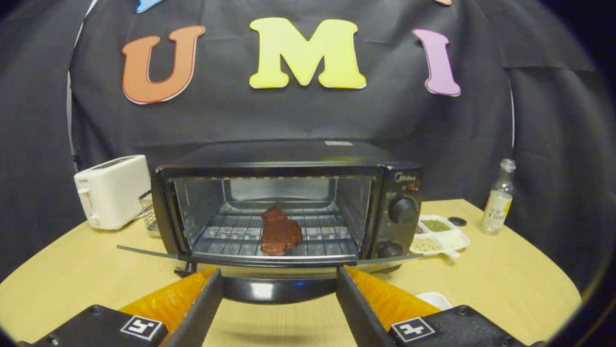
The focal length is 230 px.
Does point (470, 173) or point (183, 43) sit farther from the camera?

point (470, 173)

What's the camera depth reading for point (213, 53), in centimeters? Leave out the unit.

58.4

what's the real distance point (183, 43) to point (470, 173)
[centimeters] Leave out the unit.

116.0

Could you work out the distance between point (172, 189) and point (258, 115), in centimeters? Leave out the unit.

44.9

